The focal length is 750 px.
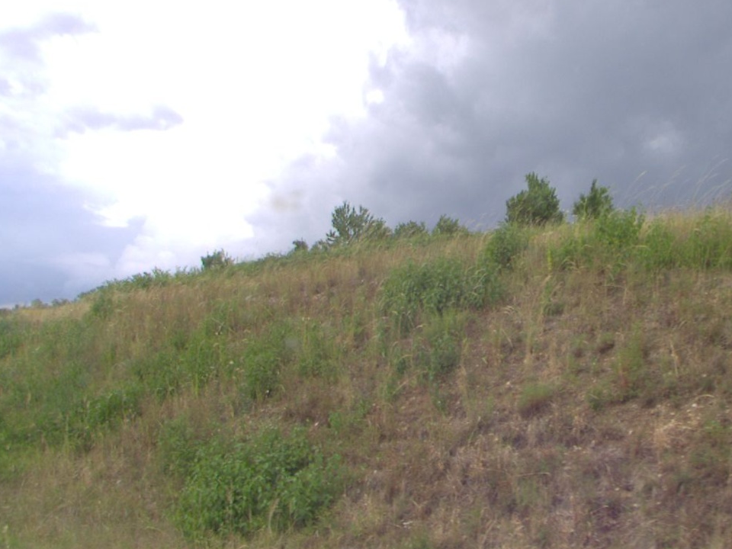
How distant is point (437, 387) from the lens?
25.4 feet

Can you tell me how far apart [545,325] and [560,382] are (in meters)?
1.28

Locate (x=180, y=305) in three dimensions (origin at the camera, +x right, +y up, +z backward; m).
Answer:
(-3.36, -0.58, -14.39)

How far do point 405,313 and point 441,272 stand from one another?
685 millimetres

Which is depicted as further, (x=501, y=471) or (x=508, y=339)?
(x=508, y=339)

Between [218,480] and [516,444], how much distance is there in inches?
119

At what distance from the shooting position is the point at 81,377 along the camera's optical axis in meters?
13.3

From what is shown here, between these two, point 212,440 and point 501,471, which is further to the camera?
point 212,440

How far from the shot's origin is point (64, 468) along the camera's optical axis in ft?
33.4

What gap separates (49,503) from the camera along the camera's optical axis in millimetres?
8763

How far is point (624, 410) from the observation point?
6.47m

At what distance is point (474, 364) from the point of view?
316 inches

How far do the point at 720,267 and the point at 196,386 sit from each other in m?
7.09

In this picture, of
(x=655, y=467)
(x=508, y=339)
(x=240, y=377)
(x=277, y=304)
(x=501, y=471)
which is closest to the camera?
(x=655, y=467)

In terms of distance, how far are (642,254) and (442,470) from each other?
3.59 m

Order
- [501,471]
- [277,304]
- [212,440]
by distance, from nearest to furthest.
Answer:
1. [501,471]
2. [212,440]
3. [277,304]

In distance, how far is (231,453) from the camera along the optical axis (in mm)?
8582

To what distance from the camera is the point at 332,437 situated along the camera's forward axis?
26.8 ft

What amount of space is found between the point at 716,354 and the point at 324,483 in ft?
12.9

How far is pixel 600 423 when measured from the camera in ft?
20.7

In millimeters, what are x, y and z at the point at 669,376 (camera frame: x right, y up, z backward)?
(2740, -871, -6429)

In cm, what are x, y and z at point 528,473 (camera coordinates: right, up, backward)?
(138, -163, -618)

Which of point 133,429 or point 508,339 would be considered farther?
point 133,429
